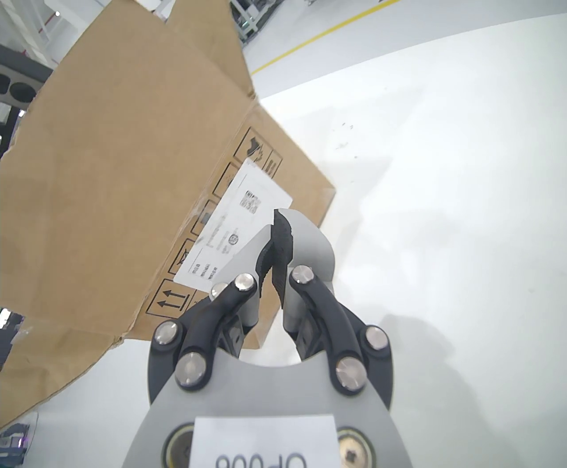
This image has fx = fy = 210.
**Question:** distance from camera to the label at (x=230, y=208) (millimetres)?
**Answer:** 195 millimetres

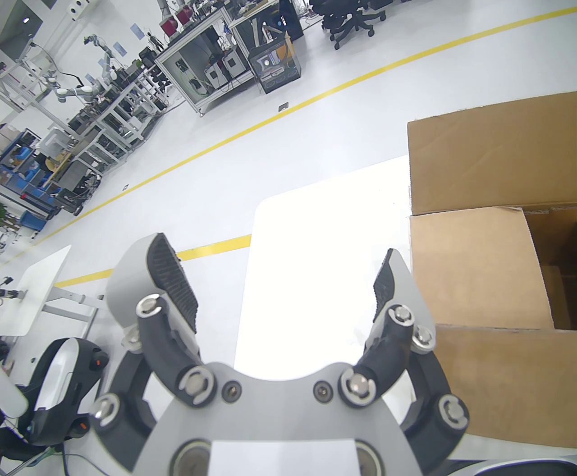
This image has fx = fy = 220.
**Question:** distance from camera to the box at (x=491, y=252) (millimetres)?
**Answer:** 229 millimetres

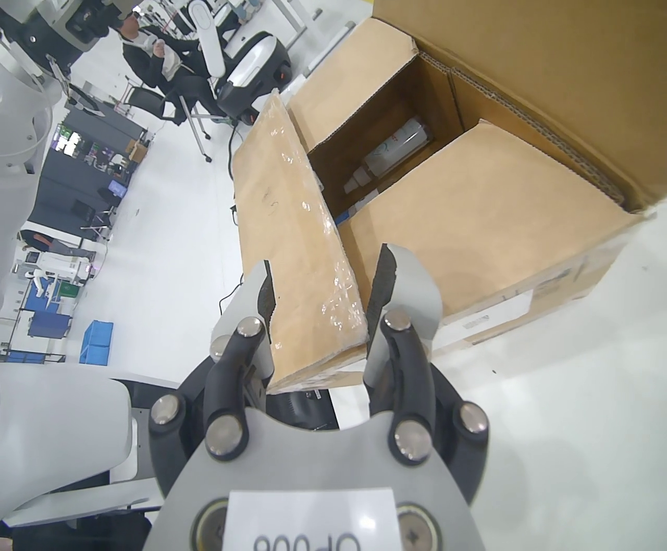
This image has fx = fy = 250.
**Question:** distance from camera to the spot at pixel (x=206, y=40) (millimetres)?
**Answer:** 1603 millimetres

